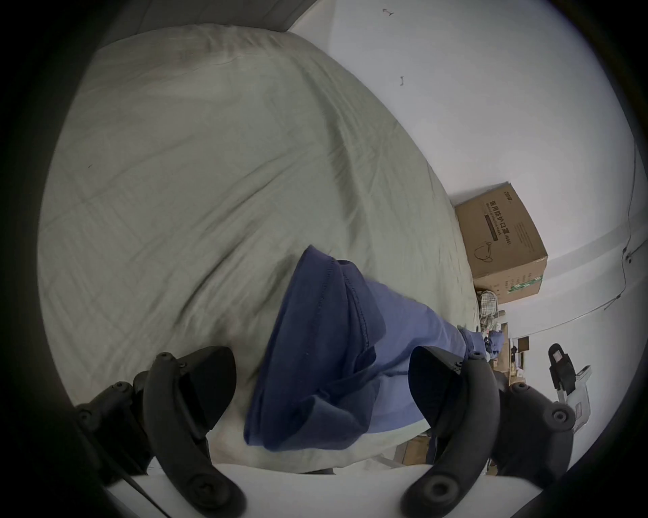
(1) So how far away from us is the surface at <275, 230> in this picture (inches)? Digits only.
Solution: 4.6
(2) What's the depth of the surface at <378, 103> in this frame (inches)? Digits only.
Solution: 24.9
(3) How long would a straight line from the surface at <478, 307> to the surface at <275, 230> be (inches)? Digits only.
Solution: 46.2
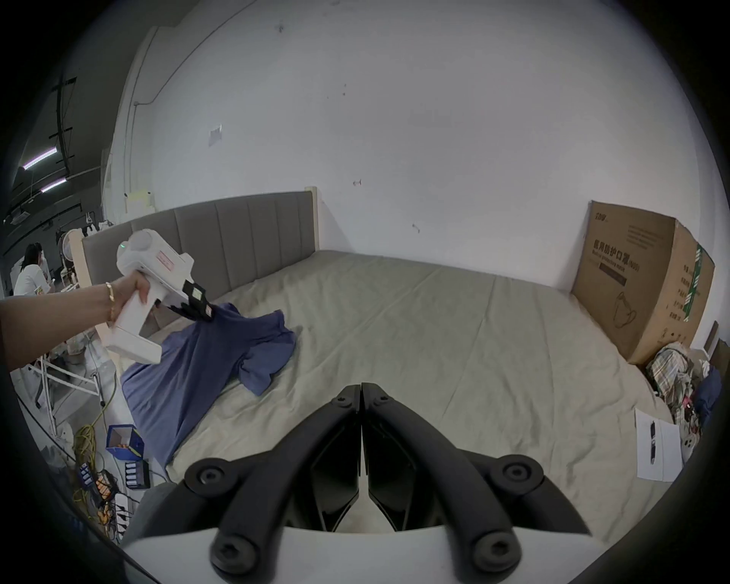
(4) So how far away from us is the surface at <340, 206> in this picture (inches)? Digits only.
Solution: 47.3
(5) What's the depth of the surface at <330, 105> in this frame (inches)? Digits only.
Solution: 37.7
(6) How long would a straight line from the surface at <443, 267> to the surface at <506, 399> be (inches)? Digits only.
Solution: 32.4
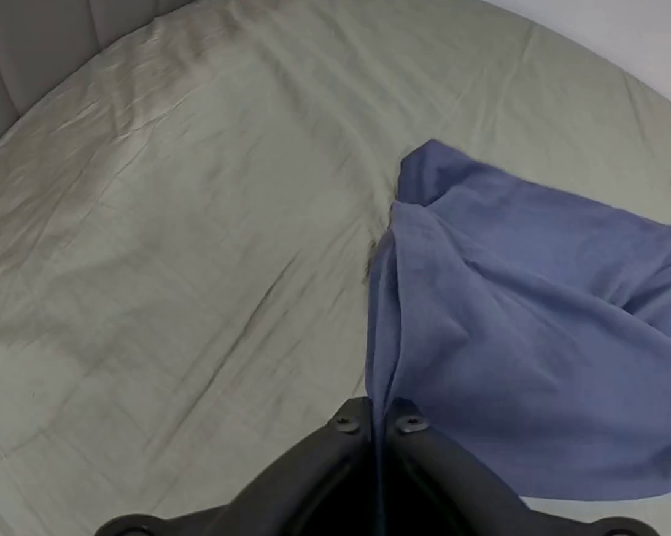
(7) So how far away from us is the surface at <659, 267> in this picture (inches)? Digits only.
Solution: 11.3
(8) What's the depth of the surface at <211, 288> in this frame (inches)? Digits only.
Solution: 9.1
(9) How long would a straight line from the surface at <648, 191> to the surface at <250, 352> be (inches)? Digits only.
Solution: 21.2
